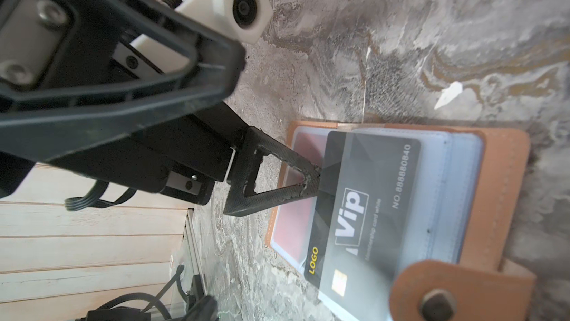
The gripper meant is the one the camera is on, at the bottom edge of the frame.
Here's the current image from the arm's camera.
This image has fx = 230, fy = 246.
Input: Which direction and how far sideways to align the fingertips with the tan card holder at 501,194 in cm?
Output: 6 cm right.
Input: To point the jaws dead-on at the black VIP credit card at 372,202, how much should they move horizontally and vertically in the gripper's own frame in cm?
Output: 3 cm right, 3 cm up.
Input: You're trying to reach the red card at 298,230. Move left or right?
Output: Left.
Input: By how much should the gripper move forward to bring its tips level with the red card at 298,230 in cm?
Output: Approx. 7 cm.
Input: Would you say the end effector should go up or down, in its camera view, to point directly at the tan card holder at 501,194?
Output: Up.
